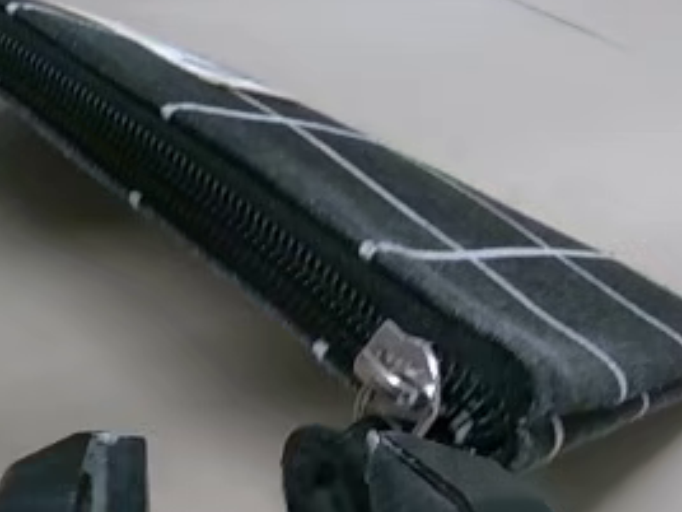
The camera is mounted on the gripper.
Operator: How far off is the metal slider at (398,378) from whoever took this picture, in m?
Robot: The camera is 0.126 m from the metal slider at (398,378).
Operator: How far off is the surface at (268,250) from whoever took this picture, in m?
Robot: The camera is 0.145 m from the surface at (268,250).
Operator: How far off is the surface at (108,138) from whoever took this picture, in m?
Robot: The camera is 0.167 m from the surface at (108,138).
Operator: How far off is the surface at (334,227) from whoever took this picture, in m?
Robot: The camera is 0.142 m from the surface at (334,227).
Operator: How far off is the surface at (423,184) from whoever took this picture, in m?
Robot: The camera is 0.185 m from the surface at (423,184).
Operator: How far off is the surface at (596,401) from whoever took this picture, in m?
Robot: The camera is 0.136 m from the surface at (596,401).
